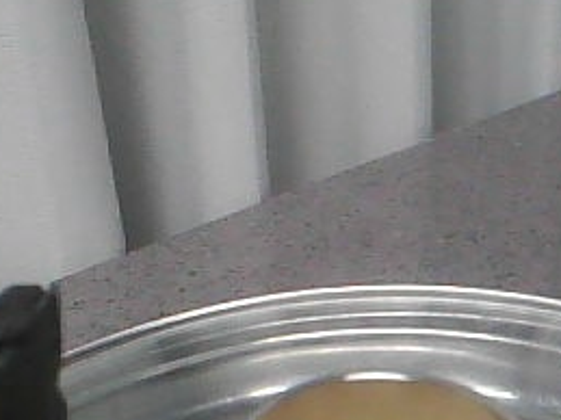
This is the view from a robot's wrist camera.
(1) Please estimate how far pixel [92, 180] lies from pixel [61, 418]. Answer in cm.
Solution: 43.2cm
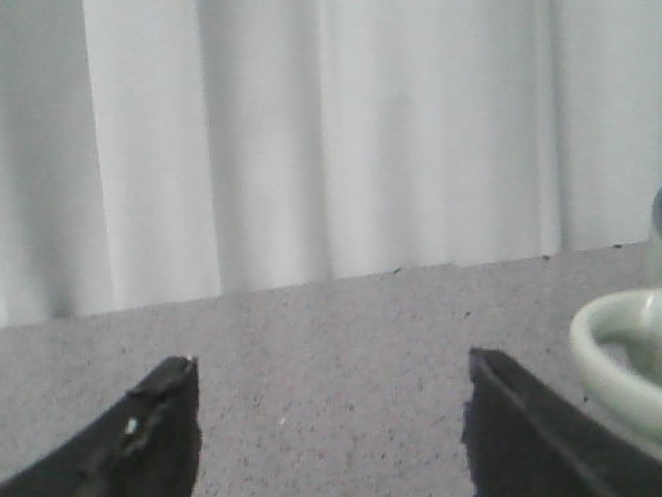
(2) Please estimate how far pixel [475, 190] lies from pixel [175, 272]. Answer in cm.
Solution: 26.3cm
